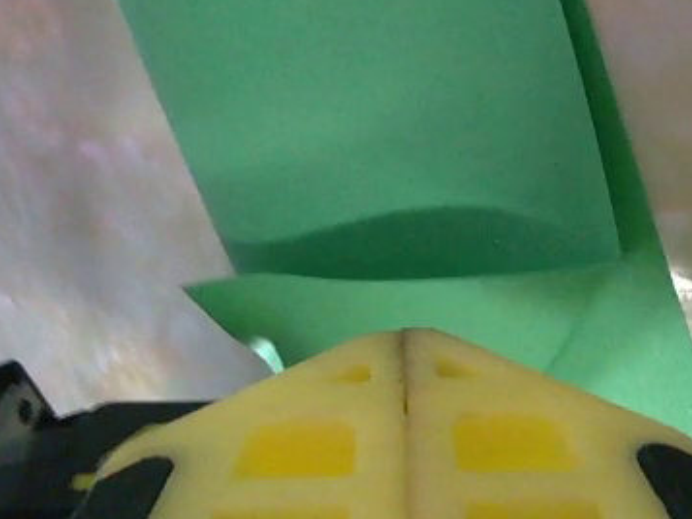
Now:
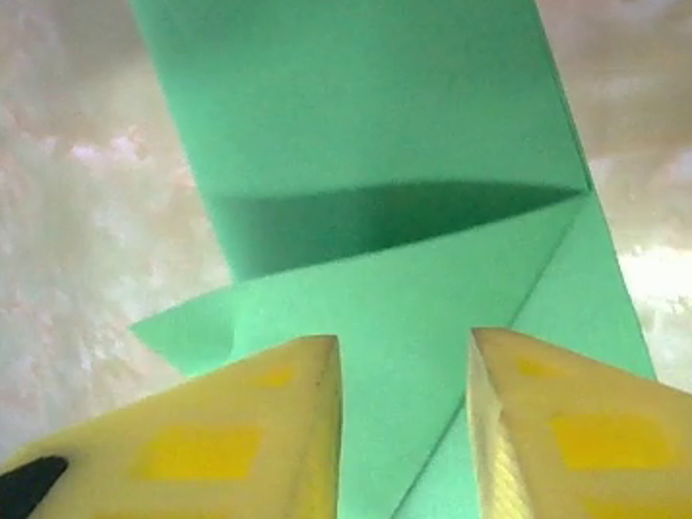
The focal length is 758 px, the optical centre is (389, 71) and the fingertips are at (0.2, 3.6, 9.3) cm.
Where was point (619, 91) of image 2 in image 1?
out of view
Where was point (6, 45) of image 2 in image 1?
[11, 32]
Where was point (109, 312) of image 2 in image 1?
[123, 315]
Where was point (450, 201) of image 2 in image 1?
[485, 243]
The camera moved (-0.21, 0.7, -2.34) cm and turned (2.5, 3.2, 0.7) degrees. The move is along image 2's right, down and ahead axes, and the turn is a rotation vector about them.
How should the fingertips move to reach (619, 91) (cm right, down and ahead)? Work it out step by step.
In image 1: out of view, so can't triangulate
Depth by eye ≈ 11.1 cm
Right of the camera = (x - centre x) × depth / focal length = (619 - 389) × 11.1 / 758 = 3.4 cm
Down from the camera = (y - centre y) × depth / focal length = (91 - 71) × 11.1 / 758 = 0.3 cm
Offset = (right, down, depth) - fingertips = (3.4, 0.3, 11.1) - (0.2, 3.6, 9.3) = (3.2, -3.3, 1.8) cm
Between the fingers? no
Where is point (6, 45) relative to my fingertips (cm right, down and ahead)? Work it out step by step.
In image 1: (11, 32)
Lens distortion: small
With the camera's turn undone = (11, 32) rotated by (-2.5, -3.2, -0.7) degrees = (-43, 69)
Disparity in x = -43 - 6 = -49 px
Pixels from centre = -43 - 389 = -432 px
Depth = (focal length × move right - pixels from centre × move ahead) / disparity = (758 × (-0.21) - (-432) × (-2.34)) / (-49) = (-159.18 - 1010.88) / (-49) = -1170.06 / (-49) = 23.9 cm
Right of the camera = (x - centre x) × depth / focal length = (6 - 389) × 23.9 / 758 = -12.1 cm
Down from the camera = (y - centre y) × depth / focal length = (45 - 71) × 23.9 / 758 = -0.8 cm
Offset = (right, down, depth) - fingertips = (-12.1, -0.8, 23.9) - (0.2, 3.6, 9.3) = (-12.3, -4.4, 14.6) cm
Between the fingers? no
